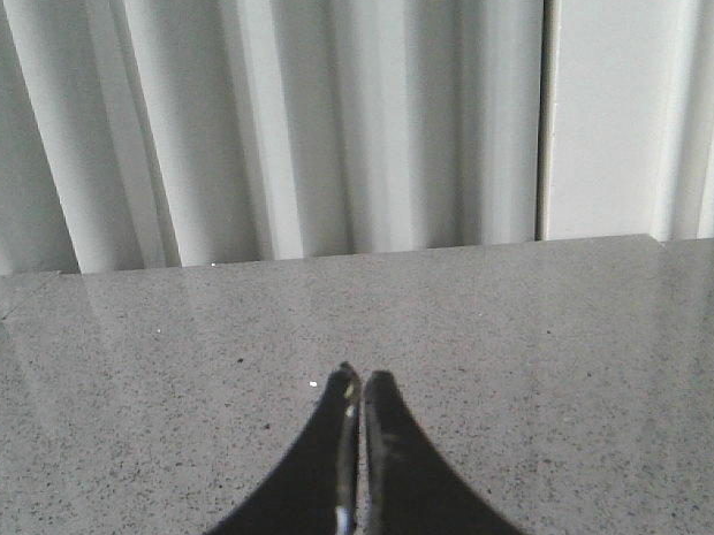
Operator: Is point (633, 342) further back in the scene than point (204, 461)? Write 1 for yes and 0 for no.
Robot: 1
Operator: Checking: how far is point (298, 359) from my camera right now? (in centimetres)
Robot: ~46.0 cm
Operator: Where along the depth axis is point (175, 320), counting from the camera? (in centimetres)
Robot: ~54.0 cm
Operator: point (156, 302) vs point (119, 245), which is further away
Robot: point (119, 245)
